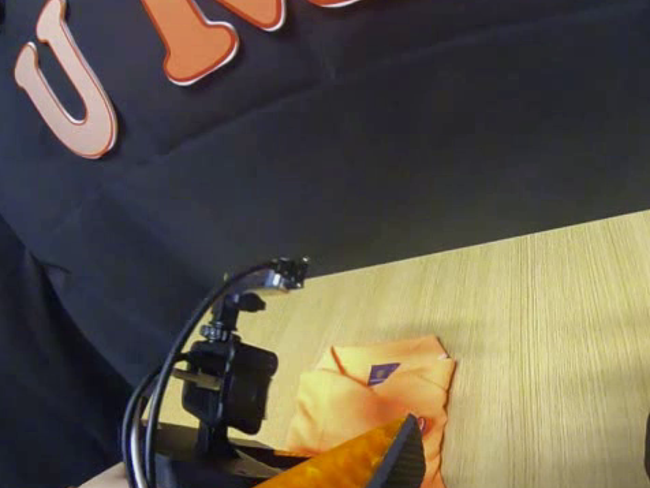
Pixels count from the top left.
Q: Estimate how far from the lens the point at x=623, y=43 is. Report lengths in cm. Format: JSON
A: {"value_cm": 27.4}
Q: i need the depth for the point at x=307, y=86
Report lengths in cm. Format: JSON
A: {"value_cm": 43.2}
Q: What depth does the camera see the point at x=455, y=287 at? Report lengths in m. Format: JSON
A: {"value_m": 0.520}
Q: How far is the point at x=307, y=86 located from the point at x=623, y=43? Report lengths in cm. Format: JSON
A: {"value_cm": 30.9}
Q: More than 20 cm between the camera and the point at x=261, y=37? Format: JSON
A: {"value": true}
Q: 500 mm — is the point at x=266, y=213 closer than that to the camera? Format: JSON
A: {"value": false}
